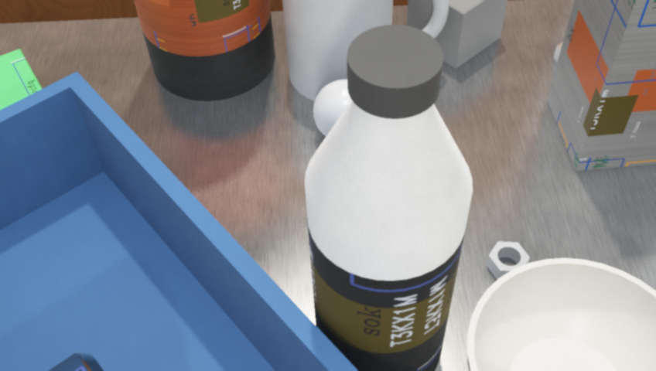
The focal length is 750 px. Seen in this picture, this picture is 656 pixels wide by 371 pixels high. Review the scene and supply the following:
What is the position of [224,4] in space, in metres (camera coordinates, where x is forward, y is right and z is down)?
(0.456, -0.063, -0.110)

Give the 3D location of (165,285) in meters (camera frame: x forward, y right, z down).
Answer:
(0.415, -0.090, 0.055)

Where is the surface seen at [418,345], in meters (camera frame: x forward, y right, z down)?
(0.323, 0.039, 0.069)

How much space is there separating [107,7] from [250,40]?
1.012 feet

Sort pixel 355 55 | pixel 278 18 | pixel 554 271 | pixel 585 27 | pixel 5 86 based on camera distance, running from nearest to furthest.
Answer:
pixel 355 55, pixel 554 271, pixel 585 27, pixel 5 86, pixel 278 18

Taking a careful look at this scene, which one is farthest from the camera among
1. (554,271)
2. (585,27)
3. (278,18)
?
(278,18)

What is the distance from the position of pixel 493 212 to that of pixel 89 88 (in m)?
0.242

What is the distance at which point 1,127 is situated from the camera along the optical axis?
400mm

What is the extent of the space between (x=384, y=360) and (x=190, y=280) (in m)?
0.138

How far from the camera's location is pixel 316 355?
0.307 meters

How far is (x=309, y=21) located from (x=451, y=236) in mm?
229

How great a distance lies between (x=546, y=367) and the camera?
37.7 cm

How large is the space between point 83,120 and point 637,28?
30.4 centimetres

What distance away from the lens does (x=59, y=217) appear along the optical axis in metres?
0.447

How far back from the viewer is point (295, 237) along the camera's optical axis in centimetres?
43.7

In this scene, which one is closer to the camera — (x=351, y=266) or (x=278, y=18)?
(x=351, y=266)

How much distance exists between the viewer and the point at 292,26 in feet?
1.550

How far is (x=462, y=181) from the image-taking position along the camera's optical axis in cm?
26.8

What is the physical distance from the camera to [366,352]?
0.322 m

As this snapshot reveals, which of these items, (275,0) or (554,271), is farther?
(275,0)

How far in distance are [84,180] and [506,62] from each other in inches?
11.66

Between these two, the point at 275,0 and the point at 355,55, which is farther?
the point at 275,0

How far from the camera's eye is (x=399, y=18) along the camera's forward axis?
563 millimetres
